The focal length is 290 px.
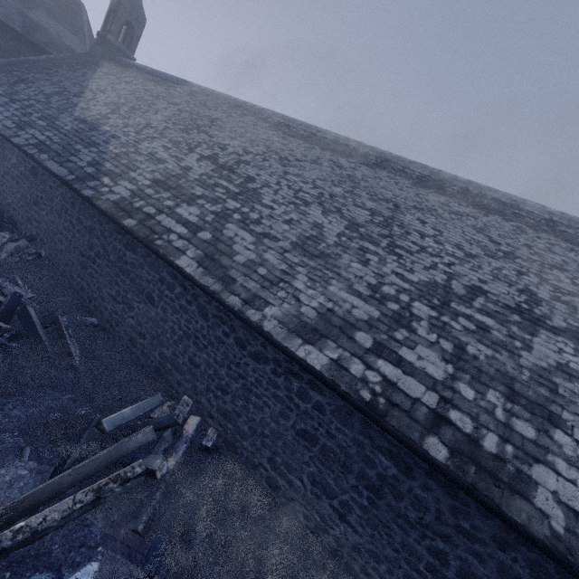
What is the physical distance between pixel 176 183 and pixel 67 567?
27.3 ft

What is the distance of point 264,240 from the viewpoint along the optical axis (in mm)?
7160

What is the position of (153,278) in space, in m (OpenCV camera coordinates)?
(-3.26, -0.27, 6.93)

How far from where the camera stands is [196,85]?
15.4m

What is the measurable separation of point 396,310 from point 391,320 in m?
0.32

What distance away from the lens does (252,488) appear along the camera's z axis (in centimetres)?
535

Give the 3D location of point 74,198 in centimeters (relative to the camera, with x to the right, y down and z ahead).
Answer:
(-630, -266, 848)

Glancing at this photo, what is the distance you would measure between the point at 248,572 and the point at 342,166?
10861mm

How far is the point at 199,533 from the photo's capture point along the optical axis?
4.19 metres

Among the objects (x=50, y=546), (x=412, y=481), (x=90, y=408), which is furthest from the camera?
(x=90, y=408)

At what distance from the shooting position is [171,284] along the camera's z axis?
666 cm

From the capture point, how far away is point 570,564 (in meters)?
3.43

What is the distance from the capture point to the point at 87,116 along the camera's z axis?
38.3 feet

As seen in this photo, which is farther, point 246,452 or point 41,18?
point 41,18

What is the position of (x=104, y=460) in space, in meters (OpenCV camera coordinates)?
(-2.72, 2.50, 4.25)

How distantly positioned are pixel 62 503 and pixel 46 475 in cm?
84

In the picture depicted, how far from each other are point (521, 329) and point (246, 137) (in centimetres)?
1099

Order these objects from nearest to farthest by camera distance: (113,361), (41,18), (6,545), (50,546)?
1. (6,545)
2. (50,546)
3. (113,361)
4. (41,18)

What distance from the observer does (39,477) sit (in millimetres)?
4043

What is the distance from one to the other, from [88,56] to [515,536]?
2741 centimetres

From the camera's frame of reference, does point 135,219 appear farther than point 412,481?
Yes

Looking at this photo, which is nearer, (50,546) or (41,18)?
(50,546)

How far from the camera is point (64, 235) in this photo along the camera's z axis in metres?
8.60
